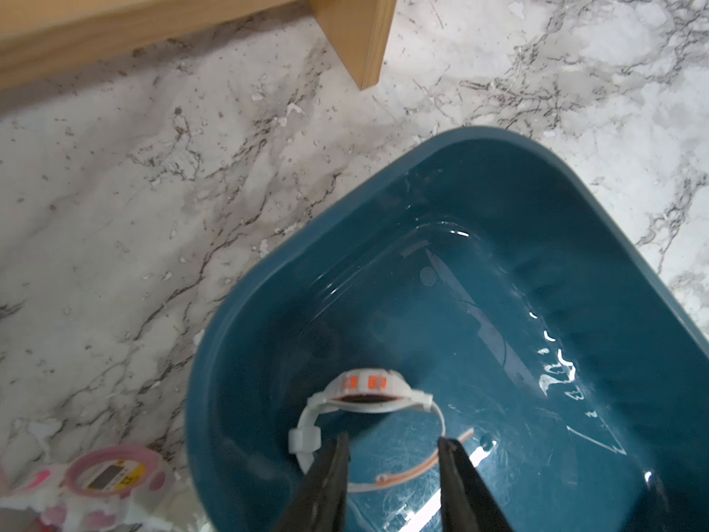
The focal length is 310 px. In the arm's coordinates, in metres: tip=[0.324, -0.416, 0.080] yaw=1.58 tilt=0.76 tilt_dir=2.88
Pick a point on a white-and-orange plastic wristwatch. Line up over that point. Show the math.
White-and-orange plastic wristwatch: pixel (370, 393)
Going straight down, the gripper lands at: (362, 421)
Offset right in the image ≈ 0.000 m
Offset up in the image ≈ 0.013 m
Image right, in the arm's axes = (cos(yaw), sin(yaw)) = (cos(1.58), sin(1.58)) = (-0.009, 1.000)
Image up, in the arm's axes = (-sin(yaw), cos(yaw)) = (-1.000, -0.009)
Move = offset right * image right + offset up * image up = 0.000 * (-0.009, 1.000) + 0.013 * (-1.000, -0.009) = (-0.013, 0.000) m
New position = tip + move = (0.324, -0.416) + (-0.013, 0.000) = (0.311, -0.416) m
Length of the move = sqrt((-0.013)^2 + 0.000^2) = 0.013 m
Lined up before the move (within 0.02 m)? 0.013 < 0.02, so yes
